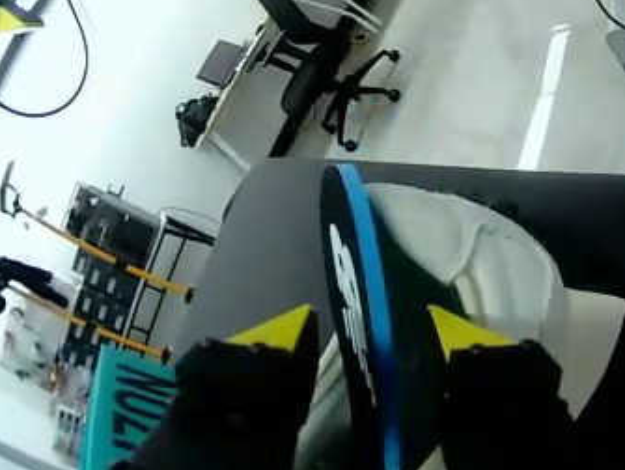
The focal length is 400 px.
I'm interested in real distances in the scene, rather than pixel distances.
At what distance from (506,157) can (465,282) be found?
1267mm

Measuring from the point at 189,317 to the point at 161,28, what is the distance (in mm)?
2817

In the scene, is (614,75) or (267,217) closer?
(267,217)

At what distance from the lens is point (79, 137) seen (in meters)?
2.65

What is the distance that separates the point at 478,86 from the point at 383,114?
70.8 cm

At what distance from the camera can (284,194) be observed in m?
0.56

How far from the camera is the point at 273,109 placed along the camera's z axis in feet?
10.22

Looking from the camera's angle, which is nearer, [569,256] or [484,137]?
[569,256]

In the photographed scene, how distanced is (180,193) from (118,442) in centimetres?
285.4

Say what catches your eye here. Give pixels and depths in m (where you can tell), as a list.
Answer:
- insole [359, 273]
- shoe [508, 273]: 0.107 m

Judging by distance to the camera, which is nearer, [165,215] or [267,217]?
[267,217]

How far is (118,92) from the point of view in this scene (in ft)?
8.86

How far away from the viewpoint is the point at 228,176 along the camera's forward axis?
124.24 inches

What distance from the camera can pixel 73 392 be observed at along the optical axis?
2992 millimetres

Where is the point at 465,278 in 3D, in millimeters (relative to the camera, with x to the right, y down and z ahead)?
(43, 14, 107)

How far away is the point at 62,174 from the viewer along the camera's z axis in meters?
2.65

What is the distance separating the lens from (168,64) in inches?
109.75

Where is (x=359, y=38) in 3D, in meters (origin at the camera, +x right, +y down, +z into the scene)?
(0.346, -1.548, 2.818)
